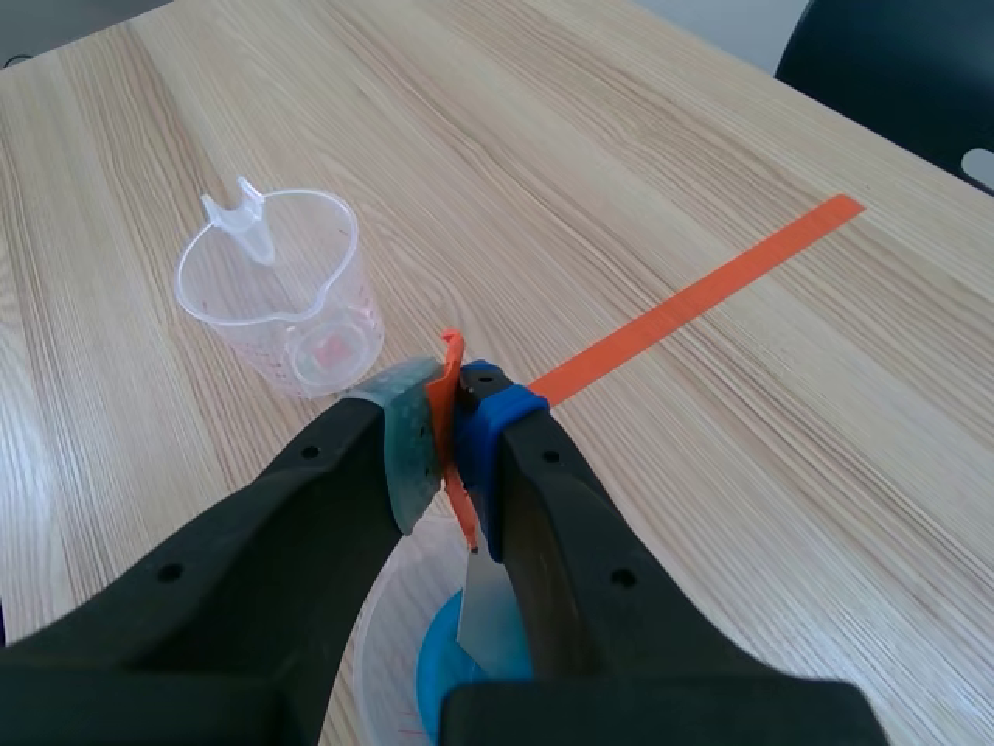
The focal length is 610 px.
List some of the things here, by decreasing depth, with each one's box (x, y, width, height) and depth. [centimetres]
black chair: [777, 0, 217, 194], 46.2 cm
clear plastic measuring cup: [176, 177, 208, 219], 35.6 cm
orange tape strip: [530, 196, 334, 210], 33.4 cm
clear plastic container: [353, 518, 114, 228], 28.8 cm

